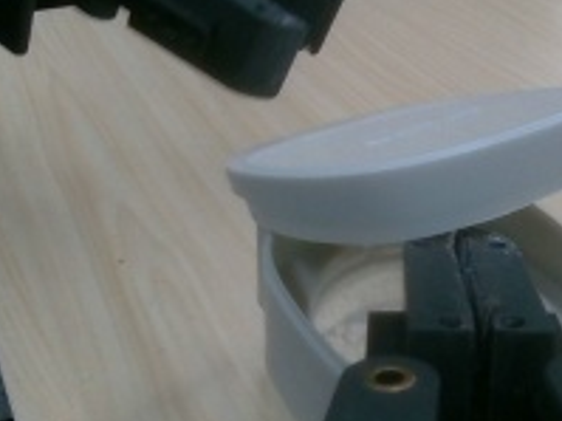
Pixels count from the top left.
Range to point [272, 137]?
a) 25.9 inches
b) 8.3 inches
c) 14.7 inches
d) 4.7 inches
c
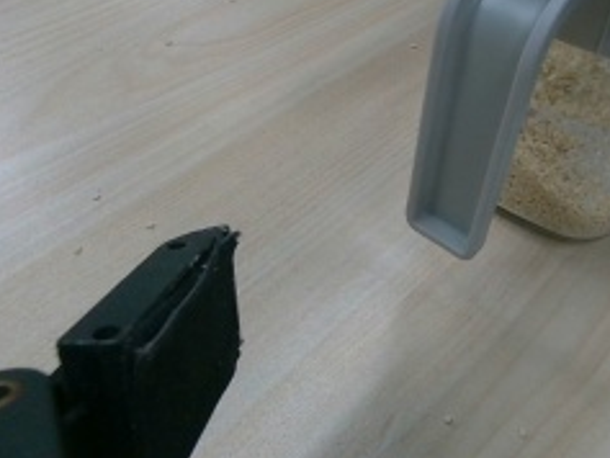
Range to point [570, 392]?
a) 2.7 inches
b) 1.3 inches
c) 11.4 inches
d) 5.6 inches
d
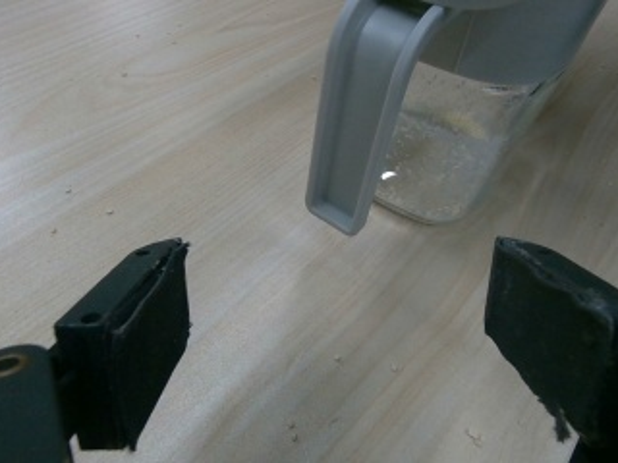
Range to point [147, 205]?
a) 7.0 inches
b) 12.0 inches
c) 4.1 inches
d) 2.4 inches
a
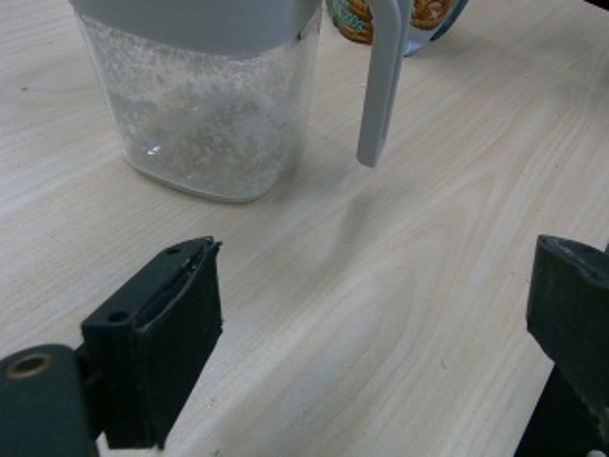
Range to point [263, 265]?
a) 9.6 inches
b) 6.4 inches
b
